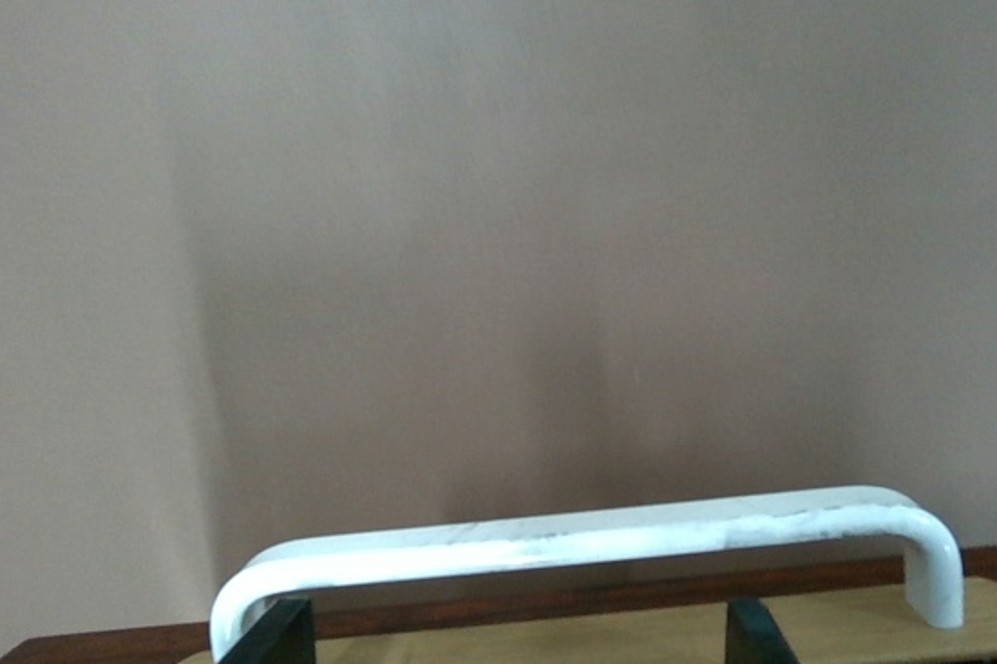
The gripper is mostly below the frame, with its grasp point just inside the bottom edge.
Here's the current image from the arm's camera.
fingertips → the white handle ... 8.4cm
